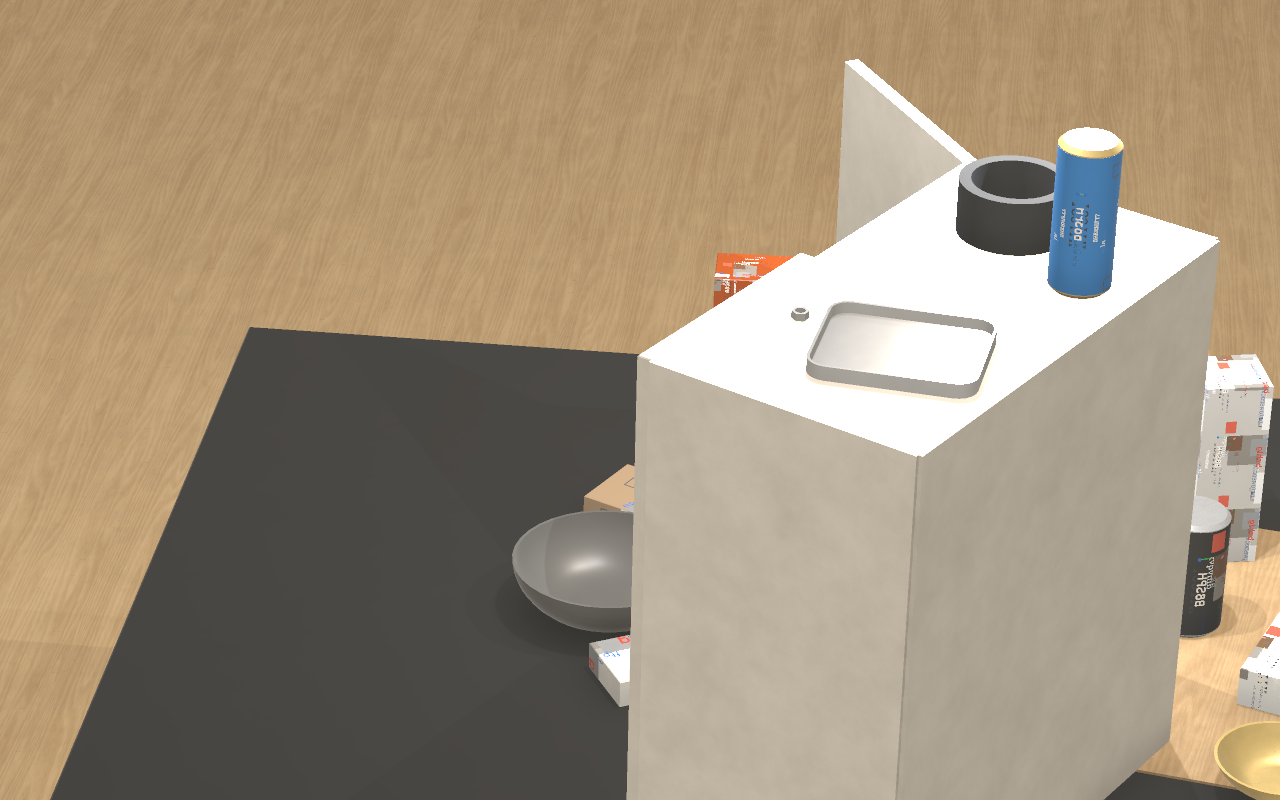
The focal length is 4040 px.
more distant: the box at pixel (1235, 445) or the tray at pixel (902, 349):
The box
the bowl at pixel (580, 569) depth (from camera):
3.9 m
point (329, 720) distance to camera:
3.7 m
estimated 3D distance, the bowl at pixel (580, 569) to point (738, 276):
0.3 m
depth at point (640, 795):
3.4 m
